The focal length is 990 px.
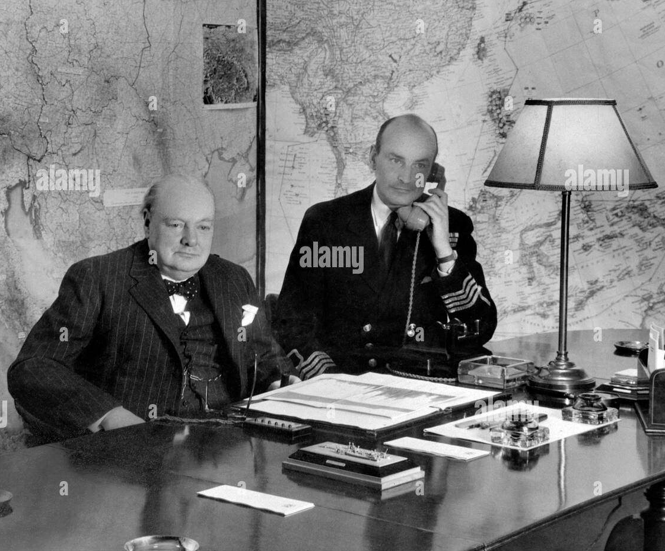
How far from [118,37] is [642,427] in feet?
6.99

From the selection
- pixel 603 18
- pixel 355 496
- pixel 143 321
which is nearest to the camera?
pixel 355 496

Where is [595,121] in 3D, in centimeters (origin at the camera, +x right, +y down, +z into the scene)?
(64, -38, 243)

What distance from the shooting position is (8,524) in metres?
1.45

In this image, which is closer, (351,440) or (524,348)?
(351,440)

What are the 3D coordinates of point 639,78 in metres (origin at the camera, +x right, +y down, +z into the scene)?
(1.12, -0.72, 3.62)

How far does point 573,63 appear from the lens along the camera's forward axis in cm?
371

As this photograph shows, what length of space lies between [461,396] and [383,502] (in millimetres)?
793

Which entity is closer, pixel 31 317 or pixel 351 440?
pixel 351 440

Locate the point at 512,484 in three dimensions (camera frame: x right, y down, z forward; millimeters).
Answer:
(306, 355, 1677)

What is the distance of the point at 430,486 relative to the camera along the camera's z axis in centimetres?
167

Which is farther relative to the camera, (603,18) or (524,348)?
(603,18)

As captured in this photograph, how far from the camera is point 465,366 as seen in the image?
2.57 m

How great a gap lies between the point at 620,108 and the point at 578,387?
1.56 m

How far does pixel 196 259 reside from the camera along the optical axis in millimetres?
3258

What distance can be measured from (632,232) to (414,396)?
1745 mm

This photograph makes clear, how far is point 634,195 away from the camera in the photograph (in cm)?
370

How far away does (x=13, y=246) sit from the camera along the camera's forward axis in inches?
120

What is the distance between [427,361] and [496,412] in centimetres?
47

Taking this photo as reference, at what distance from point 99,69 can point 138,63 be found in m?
0.18

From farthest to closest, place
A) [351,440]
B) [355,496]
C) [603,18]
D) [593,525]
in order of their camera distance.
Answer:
[603,18] → [593,525] → [351,440] → [355,496]

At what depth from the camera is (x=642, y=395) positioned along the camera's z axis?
236cm

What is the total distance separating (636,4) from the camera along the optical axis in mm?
3597
